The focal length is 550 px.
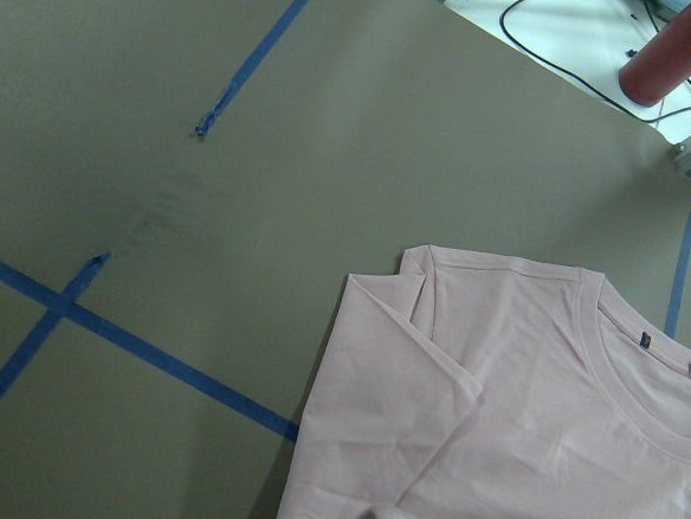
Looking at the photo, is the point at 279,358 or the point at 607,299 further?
the point at 607,299

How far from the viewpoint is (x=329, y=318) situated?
376mm

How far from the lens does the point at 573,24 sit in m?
0.723

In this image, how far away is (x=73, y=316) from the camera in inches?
13.07

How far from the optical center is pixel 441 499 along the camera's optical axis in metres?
0.346

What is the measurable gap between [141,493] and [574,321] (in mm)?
326

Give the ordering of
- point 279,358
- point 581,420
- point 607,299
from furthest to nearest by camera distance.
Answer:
1. point 607,299
2. point 581,420
3. point 279,358

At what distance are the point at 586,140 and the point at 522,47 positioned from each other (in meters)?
0.232

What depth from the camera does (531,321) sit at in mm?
414

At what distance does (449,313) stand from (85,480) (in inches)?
9.96

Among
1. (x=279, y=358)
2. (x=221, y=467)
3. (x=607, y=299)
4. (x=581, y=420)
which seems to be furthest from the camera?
(x=607, y=299)

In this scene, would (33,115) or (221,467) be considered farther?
(33,115)

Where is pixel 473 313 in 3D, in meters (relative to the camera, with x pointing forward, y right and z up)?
(0.404, 0.094, -0.040)

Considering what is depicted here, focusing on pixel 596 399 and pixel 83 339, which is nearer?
pixel 83 339

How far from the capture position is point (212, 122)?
40.9 centimetres

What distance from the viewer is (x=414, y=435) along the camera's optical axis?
0.357 metres

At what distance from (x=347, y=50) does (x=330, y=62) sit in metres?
0.021

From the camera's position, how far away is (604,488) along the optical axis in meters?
0.379

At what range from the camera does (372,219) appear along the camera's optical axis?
1.357ft

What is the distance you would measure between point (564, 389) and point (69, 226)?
0.359 meters

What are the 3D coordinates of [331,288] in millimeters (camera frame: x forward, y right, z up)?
(384, -9, -20)

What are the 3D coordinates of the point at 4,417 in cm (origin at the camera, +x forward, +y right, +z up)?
(30.2, -18.9, -8.8)

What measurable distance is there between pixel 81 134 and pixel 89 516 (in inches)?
9.56
